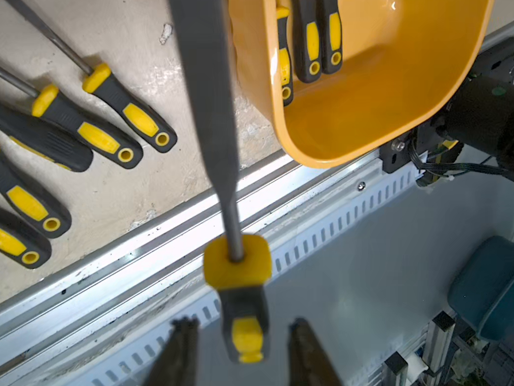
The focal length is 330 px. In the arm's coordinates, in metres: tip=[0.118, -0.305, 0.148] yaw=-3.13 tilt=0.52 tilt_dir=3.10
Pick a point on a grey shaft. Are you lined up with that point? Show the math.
Grey shaft: pixel (34, 16)
Where the gripper would land: (135, 143)
Offset right in the image ≈ -0.033 m
Offset up in the image ≈ 0.068 m
Image right, in the arm's axes = (cos(yaw), sin(yaw)) = (cos(-3.13), sin(-3.13)) = (-1.000, -0.012)
Image up, in the arm's axes = (-sin(yaw), cos(yaw)) = (0.012, -1.000)
Move = offset right × image right + offset up × image up = -0.033 × (-1.000, -0.012) + 0.068 × (0.012, -1.000) = (0.034, -0.068) m
Goal = tip + move = (0.118, -0.305) + (0.034, -0.068) = (0.152, -0.373) m
Length of the move = √(0.034² + (-0.068)²) = 0.076 m
Lined up (within 0.02 m)? 0.076 ≥ 0.02, so no
